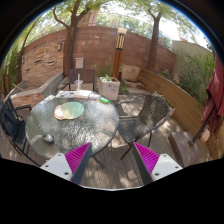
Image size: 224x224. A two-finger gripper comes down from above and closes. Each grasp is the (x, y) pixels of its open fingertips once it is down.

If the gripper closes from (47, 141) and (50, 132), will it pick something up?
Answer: No

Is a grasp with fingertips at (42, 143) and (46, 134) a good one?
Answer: Yes

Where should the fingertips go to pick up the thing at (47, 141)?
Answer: [[48, 146], [51, 134]]

